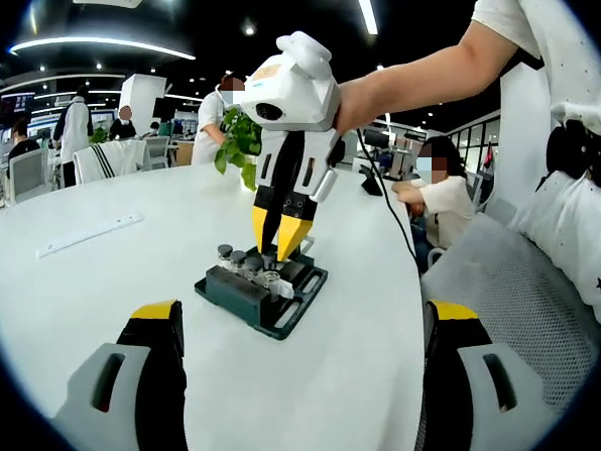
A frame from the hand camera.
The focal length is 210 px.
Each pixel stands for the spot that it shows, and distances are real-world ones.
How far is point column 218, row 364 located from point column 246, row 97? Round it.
24 cm.

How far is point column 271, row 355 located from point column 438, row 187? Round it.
101 cm.

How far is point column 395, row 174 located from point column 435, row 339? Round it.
552 cm.

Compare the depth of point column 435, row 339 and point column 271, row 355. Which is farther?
Point column 271, row 355.

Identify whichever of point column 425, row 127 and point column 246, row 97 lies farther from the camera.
Point column 425, row 127.

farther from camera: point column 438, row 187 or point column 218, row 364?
Point column 438, row 187.

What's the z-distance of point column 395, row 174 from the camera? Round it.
489 cm.

